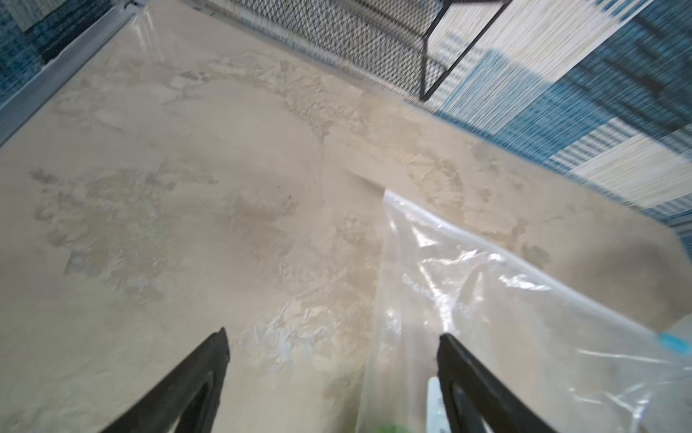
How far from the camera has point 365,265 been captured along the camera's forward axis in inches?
10.24

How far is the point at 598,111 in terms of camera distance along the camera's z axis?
1.355 feet

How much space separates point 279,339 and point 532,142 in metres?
0.568

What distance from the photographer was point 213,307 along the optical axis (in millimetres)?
199

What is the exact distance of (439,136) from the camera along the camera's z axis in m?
0.398

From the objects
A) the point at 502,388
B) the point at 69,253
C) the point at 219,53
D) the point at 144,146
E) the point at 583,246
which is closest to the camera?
the point at 502,388

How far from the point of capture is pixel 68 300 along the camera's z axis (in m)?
0.172

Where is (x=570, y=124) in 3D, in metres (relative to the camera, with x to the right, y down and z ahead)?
(0.433, -0.143, 0.439)

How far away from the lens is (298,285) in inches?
8.99

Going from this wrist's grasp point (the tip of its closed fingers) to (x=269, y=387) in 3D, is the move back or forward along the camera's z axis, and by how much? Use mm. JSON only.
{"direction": "forward", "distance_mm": 97}

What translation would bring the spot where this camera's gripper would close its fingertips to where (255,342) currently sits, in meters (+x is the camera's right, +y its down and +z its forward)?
(-0.063, 0.052, 0.105)

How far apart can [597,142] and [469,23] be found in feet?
1.165

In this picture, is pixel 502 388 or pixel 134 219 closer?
pixel 502 388

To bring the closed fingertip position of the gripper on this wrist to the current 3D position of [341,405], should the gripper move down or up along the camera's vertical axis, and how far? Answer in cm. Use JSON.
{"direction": "down", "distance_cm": 10.2}

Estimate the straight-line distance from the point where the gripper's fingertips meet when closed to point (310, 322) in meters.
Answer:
0.134

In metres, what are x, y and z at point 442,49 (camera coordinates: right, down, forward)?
(0.167, -0.228, 0.369)

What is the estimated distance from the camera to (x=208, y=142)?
25.7 cm

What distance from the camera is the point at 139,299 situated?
0.185m

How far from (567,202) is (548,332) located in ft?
0.884

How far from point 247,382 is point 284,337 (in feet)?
0.127

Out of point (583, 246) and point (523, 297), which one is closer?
point (523, 297)

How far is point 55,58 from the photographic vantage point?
0.277 m

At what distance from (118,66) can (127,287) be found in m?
0.222

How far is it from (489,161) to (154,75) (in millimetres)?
495

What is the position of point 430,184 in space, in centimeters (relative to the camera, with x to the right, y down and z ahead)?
(14.0, -3.3, 34.5)

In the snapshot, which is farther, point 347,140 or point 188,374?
point 347,140

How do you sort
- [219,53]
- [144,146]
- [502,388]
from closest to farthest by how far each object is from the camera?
[502,388]
[144,146]
[219,53]
